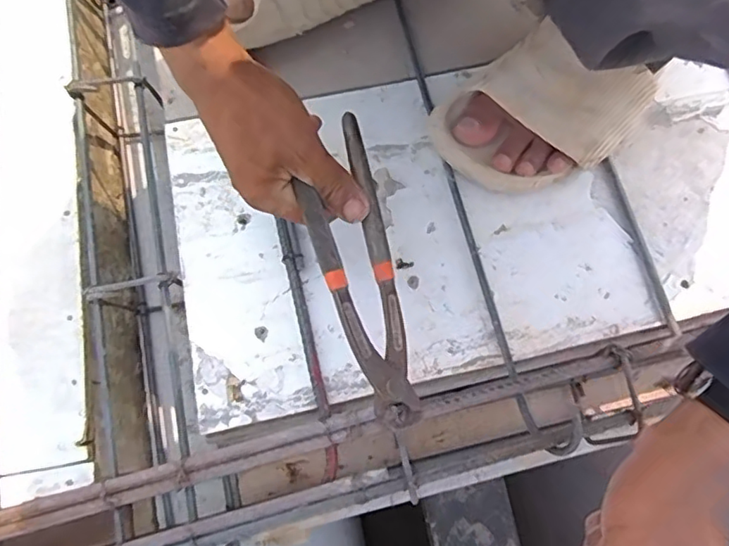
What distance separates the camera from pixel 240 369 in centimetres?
45.2

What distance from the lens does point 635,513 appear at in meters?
0.288

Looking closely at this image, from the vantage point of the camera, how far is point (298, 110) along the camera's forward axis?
0.361m

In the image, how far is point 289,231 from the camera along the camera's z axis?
1.542 ft

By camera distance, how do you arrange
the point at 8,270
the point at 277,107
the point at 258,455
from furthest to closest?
the point at 8,270, the point at 258,455, the point at 277,107

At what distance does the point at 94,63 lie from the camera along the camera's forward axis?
2.009 ft

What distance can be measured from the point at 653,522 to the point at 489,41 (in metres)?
0.441

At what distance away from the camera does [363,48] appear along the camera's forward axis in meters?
0.544

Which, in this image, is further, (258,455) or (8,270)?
(8,270)

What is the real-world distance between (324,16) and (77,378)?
379 mm

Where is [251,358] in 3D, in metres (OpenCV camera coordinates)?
(-0.090, 0.069, 0.455)

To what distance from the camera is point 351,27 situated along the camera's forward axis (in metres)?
0.539

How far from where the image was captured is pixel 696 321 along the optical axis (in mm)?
480

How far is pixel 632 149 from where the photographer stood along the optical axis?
1.677ft

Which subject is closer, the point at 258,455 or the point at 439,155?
the point at 258,455

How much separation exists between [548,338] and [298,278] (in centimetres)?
21.0

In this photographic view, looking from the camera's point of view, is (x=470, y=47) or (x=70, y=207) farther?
(x=470, y=47)

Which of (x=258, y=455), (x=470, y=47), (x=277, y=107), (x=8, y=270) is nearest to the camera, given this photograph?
(x=277, y=107)

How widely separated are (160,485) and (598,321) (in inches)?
14.32

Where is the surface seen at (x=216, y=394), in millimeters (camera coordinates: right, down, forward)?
(-117, 96, 446)

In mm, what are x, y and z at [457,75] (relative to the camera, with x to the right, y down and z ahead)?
(86, -184, 528)

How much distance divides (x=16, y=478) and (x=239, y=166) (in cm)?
30.2

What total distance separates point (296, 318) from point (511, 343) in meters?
0.175
